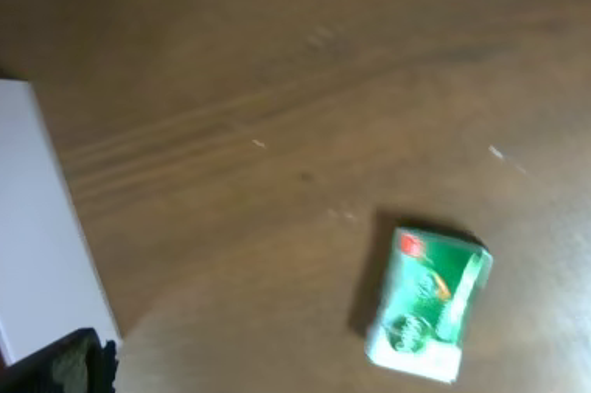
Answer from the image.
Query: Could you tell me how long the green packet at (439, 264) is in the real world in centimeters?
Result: 8.7
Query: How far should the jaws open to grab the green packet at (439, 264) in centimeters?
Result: 5.1
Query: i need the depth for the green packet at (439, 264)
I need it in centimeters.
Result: 30.0
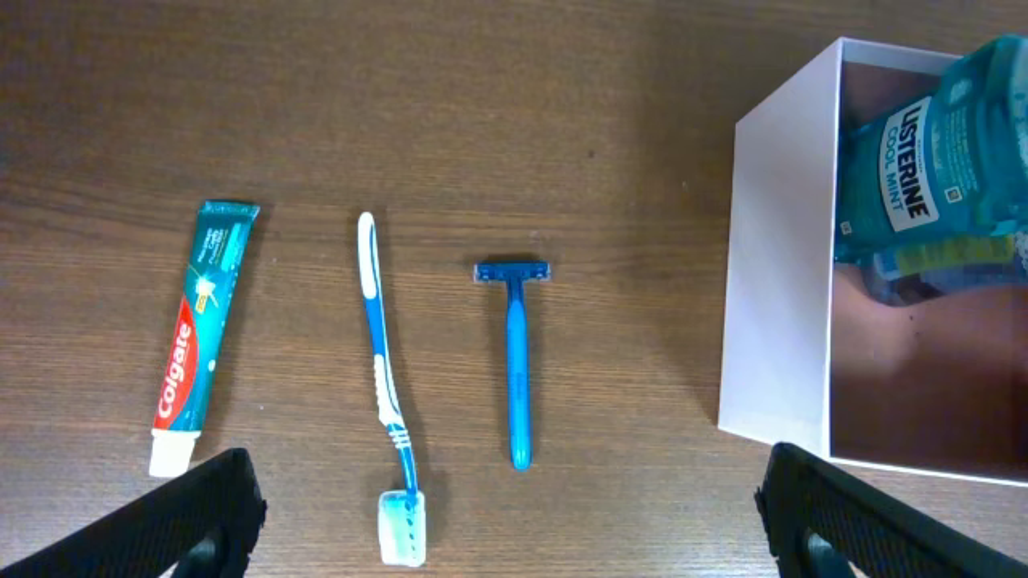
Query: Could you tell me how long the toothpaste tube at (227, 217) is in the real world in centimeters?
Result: 14.5
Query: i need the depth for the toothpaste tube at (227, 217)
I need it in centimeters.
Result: 28.4
